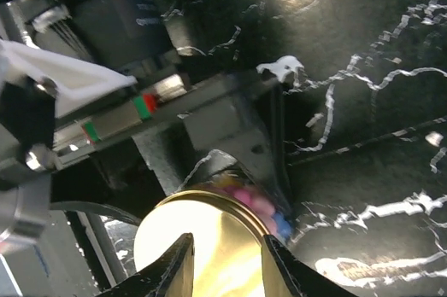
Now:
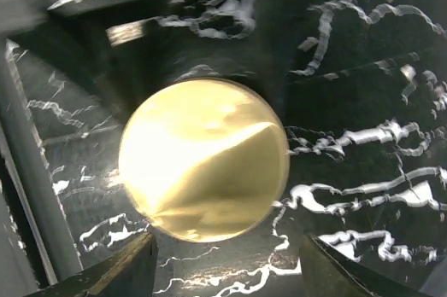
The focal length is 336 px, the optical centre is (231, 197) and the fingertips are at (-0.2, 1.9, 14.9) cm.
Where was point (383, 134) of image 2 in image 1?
[411, 208]
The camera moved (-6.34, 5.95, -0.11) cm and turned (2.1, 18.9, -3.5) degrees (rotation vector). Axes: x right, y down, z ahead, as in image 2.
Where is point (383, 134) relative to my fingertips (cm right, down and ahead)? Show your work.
Match in image 1: (411, 208)
Lens distortion: small
Corrected for the turn = (411, 208) rotated by (-2.1, -18.9, 3.5) degrees = (285, 225)
Parallax in x = 285 − 383 = -98 px
Pixels from centre = 285 − 231 = 54 px
Depth = (focal length × move right − pixels from centre × move ahead) / parallax = (336 × (-6.34) − 54 × (-0.11)) / (-98) = (-2130.24 − (-5.94)) / (-98) = -2124.3 / (-98) = 21.7 cm
Right of the camera = (x − centre x) × depth / focal length = (383 − 231) × 21.7 / 336 = 9.8 cm
Down from the camera = (y − centre y) × depth / focal length = (134 − 197) × 21.7 / 336 = -4.1 cm
Offset = (right, down, depth) − fingertips = (9.8, -4.1, 21.7) − (-0.2, 1.9, 14.9) = (10.0, -6.0, 6.8) cm
Would closing now pinch that exact spot? no
